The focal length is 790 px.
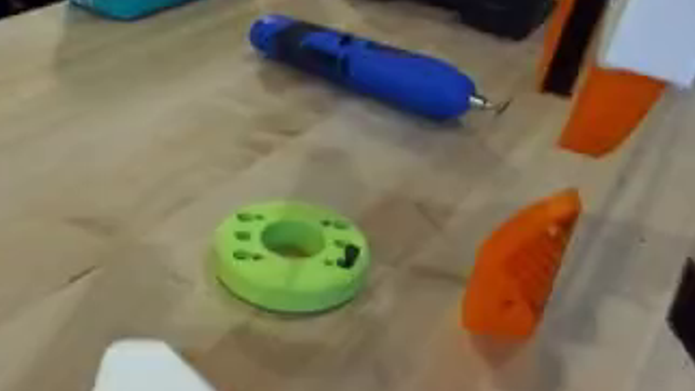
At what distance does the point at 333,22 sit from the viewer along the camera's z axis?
821 millimetres

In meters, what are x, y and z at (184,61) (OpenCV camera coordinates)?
(-0.143, -0.116, 0.690)

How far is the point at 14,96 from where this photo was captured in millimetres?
595

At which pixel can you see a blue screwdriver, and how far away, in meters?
(363, 63), 0.655 meters

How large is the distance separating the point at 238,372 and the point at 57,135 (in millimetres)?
265

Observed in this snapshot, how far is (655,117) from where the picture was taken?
72.2 cm

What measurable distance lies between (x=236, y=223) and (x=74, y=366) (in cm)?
12.6

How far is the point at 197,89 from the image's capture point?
2.123 feet

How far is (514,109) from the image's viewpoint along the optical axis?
696mm

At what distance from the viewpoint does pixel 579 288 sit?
0.486 m

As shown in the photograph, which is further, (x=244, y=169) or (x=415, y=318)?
(x=244, y=169)

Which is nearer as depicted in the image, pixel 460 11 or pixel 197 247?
pixel 197 247

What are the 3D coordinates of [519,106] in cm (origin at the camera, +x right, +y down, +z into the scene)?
(14.9, -7.6, 70.1)

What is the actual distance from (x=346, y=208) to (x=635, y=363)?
20.1 cm

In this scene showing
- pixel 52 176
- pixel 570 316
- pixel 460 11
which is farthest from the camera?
pixel 460 11

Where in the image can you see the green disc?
[292, 255]

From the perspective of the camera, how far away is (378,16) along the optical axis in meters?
0.857

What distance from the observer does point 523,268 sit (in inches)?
16.23

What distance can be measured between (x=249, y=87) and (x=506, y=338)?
33.1cm
